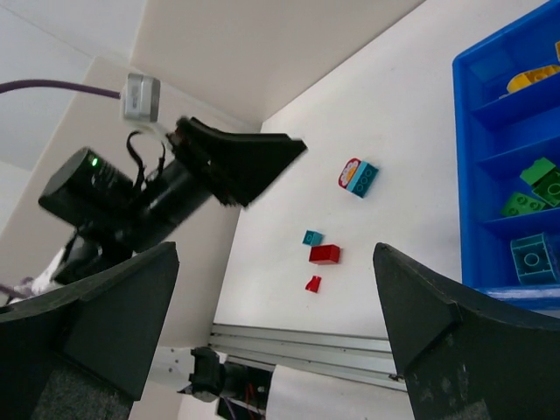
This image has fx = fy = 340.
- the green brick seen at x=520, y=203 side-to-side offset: 27.6 cm right
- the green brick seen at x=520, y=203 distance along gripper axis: 18.0 cm
